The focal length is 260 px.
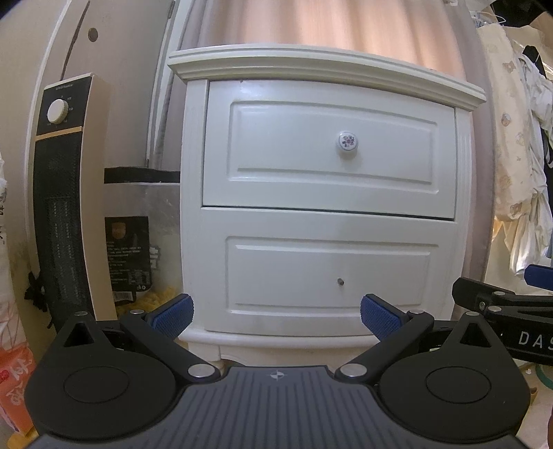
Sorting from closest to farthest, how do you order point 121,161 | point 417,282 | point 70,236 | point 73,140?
point 73,140, point 70,236, point 417,282, point 121,161

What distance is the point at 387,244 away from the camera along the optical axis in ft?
1.161

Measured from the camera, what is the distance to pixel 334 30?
0.712 metres

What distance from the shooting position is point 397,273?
1.180 ft

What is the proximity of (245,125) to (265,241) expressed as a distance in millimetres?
166

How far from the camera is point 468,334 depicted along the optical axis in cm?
7.5

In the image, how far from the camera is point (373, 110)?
332 mm

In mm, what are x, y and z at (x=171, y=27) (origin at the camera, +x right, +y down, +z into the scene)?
(-432, -851, 747)

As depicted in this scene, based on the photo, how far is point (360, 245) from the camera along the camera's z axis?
0.354 metres

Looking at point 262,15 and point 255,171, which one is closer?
point 255,171

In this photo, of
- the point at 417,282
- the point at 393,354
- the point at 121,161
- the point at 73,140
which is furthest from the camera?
the point at 121,161

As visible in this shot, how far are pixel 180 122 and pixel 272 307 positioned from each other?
670 millimetres

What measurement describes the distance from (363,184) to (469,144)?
8.68 inches

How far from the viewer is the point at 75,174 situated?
0.929ft

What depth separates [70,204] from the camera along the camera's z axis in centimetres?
29.0

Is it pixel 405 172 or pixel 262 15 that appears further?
pixel 262 15

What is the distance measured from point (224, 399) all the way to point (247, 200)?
0.322 meters

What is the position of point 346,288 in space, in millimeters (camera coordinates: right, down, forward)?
(102, 80, 364)

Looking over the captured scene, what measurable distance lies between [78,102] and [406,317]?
447 mm

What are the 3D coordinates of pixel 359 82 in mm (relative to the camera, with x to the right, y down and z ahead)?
(122, -222, 318)

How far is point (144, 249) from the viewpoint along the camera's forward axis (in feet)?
1.675

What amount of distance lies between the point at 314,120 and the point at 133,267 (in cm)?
46.2
